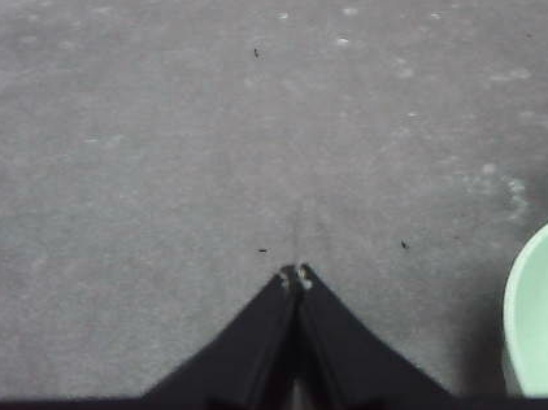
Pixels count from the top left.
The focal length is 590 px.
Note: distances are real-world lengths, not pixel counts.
[INFO] distance between the spot at column 470, row 391 and the spot at column 464, row 134: 19.6cm.
[INFO] the spot at column 183, row 88-the spot at column 224, row 22 closer to camera: The spot at column 183, row 88.
[INFO] true distance the spot at column 527, row 175 to the spot at column 96, row 340: 25.6cm.
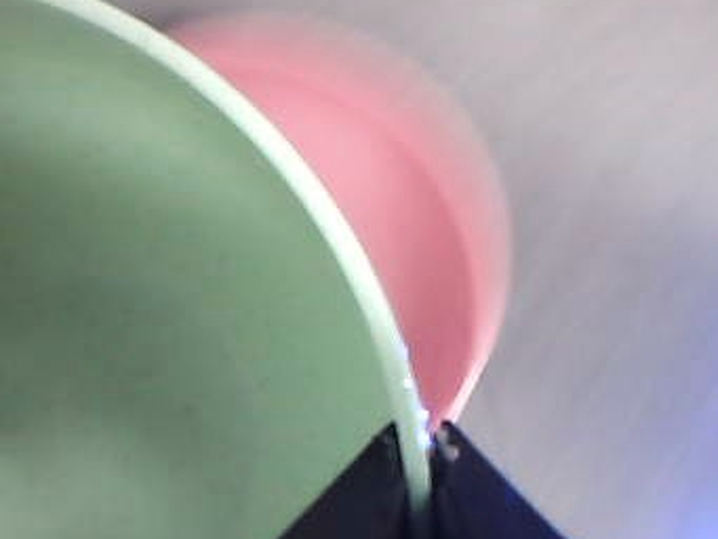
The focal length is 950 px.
[INFO] distance between the spot at column 613, row 270 and the spot at column 371, row 508: 27.8cm.
[INFO] the spot at column 628, row 470-the spot at column 371, row 508 closer to camera: The spot at column 371, row 508.
[INFO] true distance the spot at column 628, row 470 to the spot at column 512, row 62: 16.5cm.
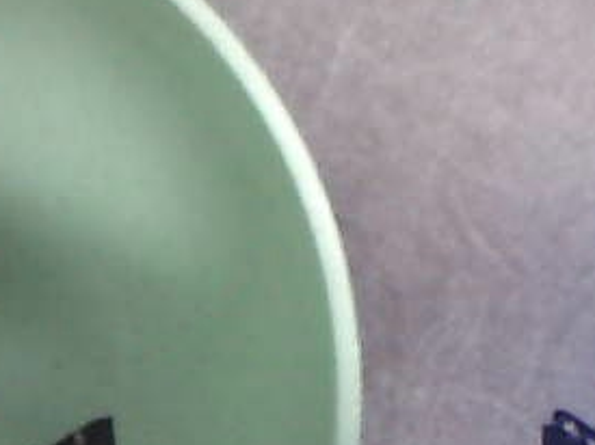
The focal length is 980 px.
[INFO] distance between the spot at column 524, row 230 and the spot at column 412, row 24: 6.2cm.
[INFO] the spot at column 412, row 24-the spot at column 3, row 217 closer to camera: The spot at column 3, row 217.
[INFO] true distance the spot at column 373, row 318 to the spot at column 3, row 217: 9.5cm.
